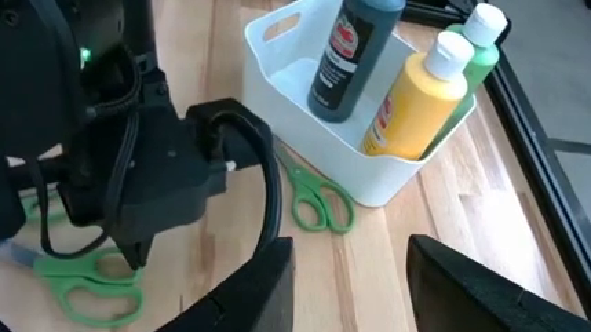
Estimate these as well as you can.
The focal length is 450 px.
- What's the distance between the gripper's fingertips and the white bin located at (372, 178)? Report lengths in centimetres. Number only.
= 27.4
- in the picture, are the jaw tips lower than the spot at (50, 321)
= no
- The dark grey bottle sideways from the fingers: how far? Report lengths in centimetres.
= right 3.3
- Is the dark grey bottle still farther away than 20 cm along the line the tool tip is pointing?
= yes
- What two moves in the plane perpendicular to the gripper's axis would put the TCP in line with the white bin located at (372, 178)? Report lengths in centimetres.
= right 3.6 and down 7.1
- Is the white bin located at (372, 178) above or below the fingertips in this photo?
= above
